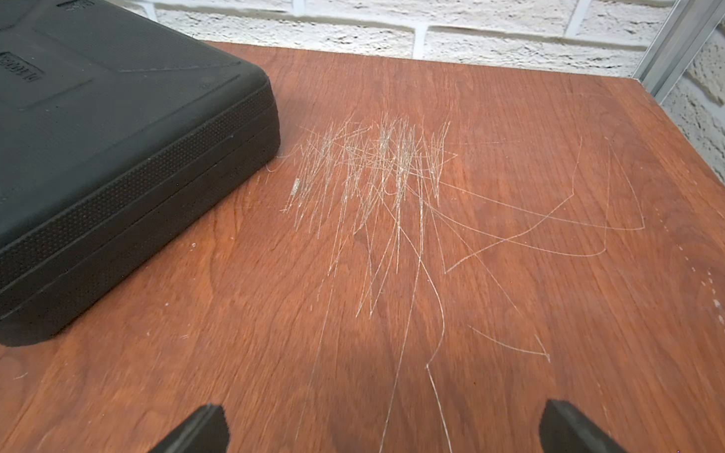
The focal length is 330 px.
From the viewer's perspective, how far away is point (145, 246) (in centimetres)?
19.2

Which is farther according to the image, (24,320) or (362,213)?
(362,213)

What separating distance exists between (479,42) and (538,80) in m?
0.08

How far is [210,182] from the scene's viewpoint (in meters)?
0.21

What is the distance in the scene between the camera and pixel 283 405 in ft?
0.51

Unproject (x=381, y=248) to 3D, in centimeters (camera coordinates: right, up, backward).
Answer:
(1.2, -1.3, -20.9)

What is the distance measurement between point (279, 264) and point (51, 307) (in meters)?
0.10

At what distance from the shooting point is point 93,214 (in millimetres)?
163

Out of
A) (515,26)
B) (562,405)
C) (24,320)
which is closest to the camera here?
(562,405)

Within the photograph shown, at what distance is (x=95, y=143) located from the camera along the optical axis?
0.555 feet

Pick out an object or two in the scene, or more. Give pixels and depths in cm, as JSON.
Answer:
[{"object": "case", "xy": [79, 147], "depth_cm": 16.7}]

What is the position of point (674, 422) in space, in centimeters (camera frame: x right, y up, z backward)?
(15.0, -8.8, -14.9)

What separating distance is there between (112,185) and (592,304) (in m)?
0.26

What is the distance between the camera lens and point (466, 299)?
0.615 feet

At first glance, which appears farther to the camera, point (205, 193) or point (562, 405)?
point (205, 193)

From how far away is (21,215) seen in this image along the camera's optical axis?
144 millimetres

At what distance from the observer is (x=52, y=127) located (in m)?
0.17

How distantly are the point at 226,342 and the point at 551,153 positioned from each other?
0.894 ft
